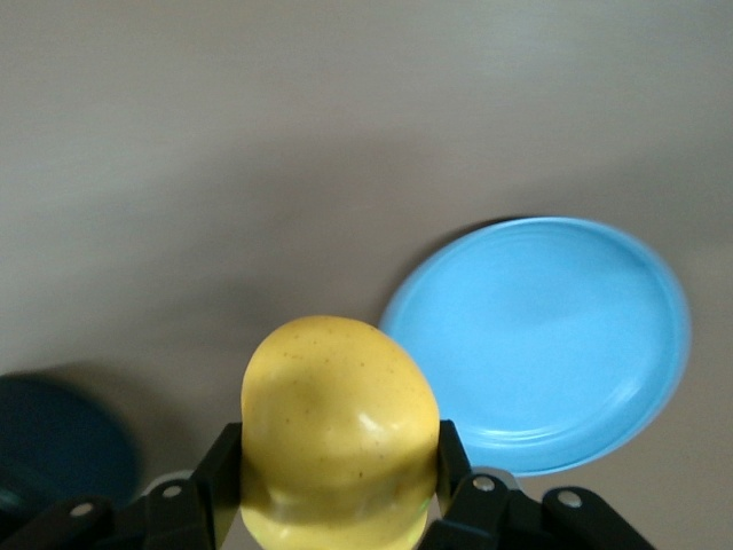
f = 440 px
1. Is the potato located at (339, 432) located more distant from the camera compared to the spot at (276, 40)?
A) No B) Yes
A) No
